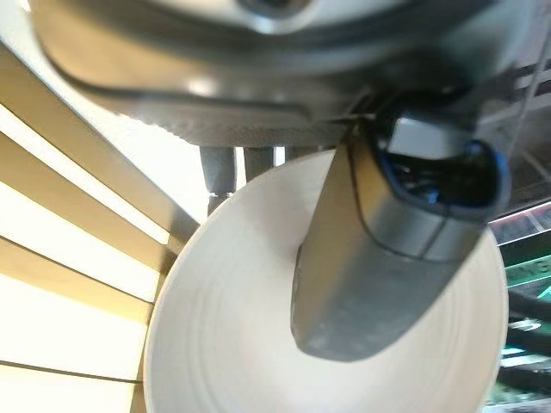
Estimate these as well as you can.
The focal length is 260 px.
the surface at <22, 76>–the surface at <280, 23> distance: 82 mm.
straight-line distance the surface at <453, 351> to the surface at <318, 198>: 142 mm.
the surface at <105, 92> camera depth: 49 mm.
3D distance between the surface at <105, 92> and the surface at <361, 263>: 76 mm.
